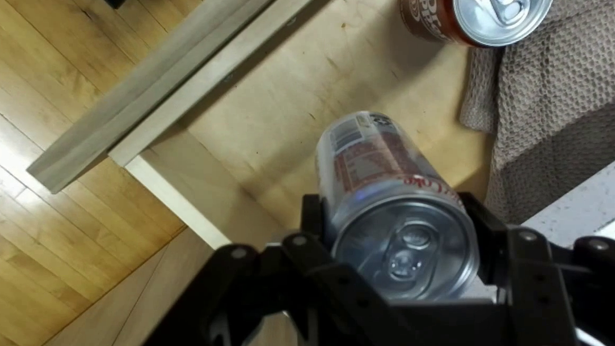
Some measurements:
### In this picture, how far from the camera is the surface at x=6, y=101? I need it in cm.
Around 102cm

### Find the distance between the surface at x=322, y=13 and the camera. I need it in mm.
Around 292mm

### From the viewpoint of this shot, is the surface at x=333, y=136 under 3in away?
No

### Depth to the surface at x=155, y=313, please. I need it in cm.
Around 64cm

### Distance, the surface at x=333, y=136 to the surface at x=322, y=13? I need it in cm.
Around 14cm

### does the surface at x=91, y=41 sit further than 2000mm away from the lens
No

